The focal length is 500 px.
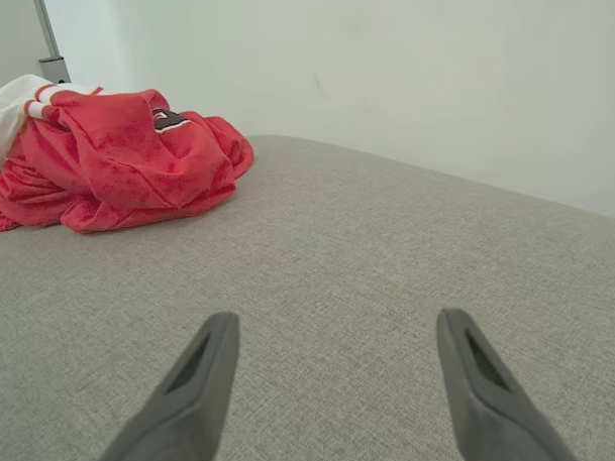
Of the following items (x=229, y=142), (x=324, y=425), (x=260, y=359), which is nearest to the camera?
(x=324, y=425)

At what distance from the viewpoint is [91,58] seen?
116.9 cm

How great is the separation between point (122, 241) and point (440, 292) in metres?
0.224

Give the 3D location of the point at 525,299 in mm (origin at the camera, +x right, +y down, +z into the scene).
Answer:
(109, 33, 235)

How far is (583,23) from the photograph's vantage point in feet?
1.559

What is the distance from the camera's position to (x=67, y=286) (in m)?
0.315

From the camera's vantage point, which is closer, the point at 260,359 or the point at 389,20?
the point at 260,359

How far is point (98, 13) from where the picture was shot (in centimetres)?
115.3

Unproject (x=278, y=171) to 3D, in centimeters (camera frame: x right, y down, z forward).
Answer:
(-2.5, -5.1, 45.7)

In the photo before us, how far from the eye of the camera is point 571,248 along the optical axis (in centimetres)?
27.7

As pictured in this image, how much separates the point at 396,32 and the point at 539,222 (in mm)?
398

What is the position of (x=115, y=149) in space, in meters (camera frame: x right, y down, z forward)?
(-0.124, -0.051, 0.347)

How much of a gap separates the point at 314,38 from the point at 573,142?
386 millimetres

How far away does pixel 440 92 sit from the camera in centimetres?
60.9

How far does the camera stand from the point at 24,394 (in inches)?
9.30

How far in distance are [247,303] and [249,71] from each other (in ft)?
2.187

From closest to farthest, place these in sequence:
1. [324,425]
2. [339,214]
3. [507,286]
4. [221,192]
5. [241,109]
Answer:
[324,425] < [507,286] < [339,214] < [221,192] < [241,109]

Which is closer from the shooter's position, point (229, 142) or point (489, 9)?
point (229, 142)

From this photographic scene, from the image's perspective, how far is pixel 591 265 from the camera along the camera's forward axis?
258 millimetres

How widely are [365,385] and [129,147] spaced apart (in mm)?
244

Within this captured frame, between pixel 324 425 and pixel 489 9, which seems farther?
pixel 489 9

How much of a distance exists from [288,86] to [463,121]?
0.306 meters

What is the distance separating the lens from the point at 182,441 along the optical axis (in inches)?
3.11
